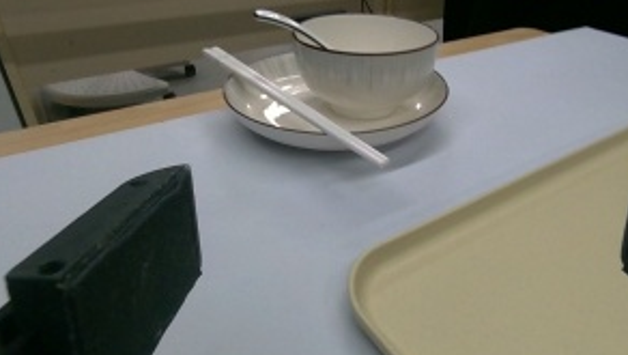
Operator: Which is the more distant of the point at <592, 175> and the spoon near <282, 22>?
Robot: the spoon near <282, 22>
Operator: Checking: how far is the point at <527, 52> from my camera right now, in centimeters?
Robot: roughly 52.9 cm
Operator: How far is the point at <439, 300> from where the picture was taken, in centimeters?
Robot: roughly 21.8 cm
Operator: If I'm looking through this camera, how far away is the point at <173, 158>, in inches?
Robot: roughly 13.7 in
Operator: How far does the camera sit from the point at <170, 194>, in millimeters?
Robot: roughly 86 mm
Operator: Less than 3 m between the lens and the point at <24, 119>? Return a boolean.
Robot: true
